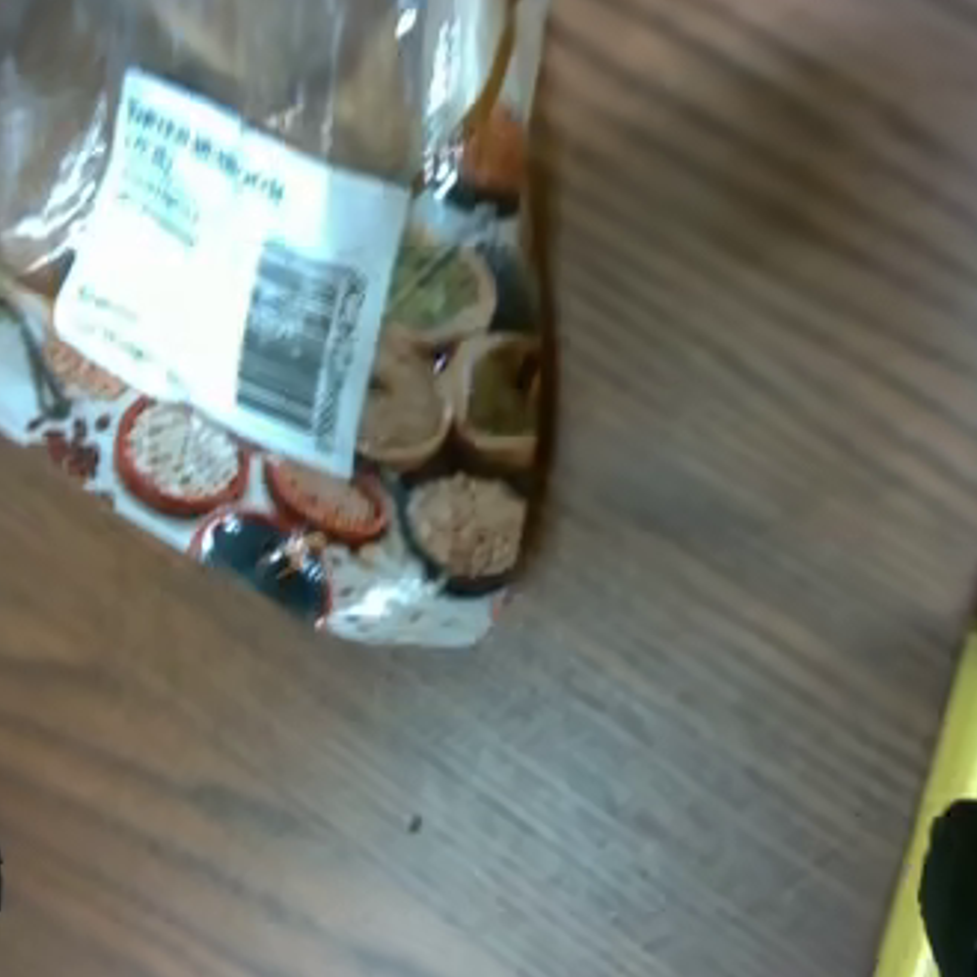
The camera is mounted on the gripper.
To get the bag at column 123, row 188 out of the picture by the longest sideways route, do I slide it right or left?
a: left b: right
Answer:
b
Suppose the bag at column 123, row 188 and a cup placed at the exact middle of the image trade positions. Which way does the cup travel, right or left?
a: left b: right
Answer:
a
